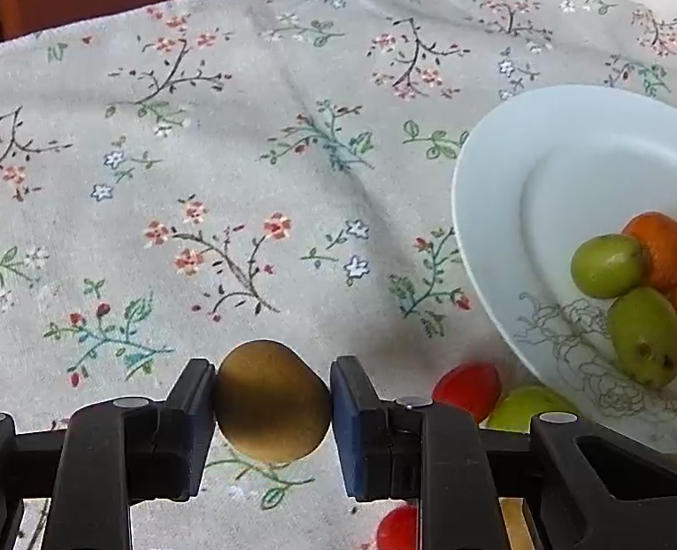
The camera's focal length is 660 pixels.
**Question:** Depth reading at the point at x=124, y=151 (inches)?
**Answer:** 10.5

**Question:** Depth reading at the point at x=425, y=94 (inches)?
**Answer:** 12.4

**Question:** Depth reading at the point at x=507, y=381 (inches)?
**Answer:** 9.0

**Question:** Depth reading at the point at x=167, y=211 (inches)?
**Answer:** 9.9

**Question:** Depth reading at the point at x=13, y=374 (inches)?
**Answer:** 7.9

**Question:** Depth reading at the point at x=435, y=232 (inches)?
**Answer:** 10.4

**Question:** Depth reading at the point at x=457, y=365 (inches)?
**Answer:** 9.1

